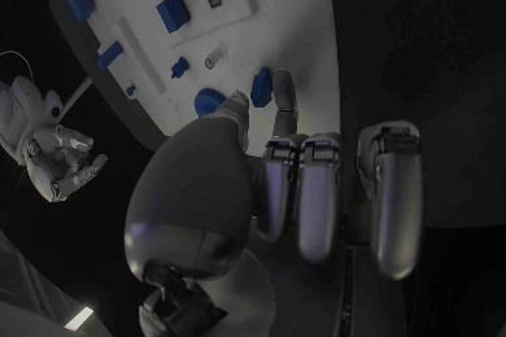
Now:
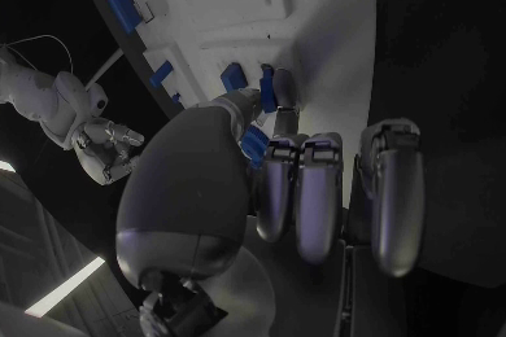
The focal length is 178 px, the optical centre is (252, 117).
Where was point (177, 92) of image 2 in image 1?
[131, 84]
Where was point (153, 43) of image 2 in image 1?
[104, 30]
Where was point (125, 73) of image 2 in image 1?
[93, 102]
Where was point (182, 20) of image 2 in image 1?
out of view
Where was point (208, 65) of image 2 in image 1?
[151, 19]
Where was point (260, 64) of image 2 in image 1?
out of view
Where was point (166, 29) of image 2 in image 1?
[114, 3]
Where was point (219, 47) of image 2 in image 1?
out of view
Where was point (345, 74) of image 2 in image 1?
out of view
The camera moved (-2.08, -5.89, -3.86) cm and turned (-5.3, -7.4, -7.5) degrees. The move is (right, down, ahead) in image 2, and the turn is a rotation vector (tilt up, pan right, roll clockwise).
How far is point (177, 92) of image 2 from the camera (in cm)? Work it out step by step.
Match in image 1: (131, 84)
Lens distortion: too large to triangulate
Estimated depth: about 32.6 cm
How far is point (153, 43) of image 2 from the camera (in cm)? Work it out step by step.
Match in image 1: (104, 30)
Lens distortion: too large to triangulate
Estimated depth: about 27.9 cm
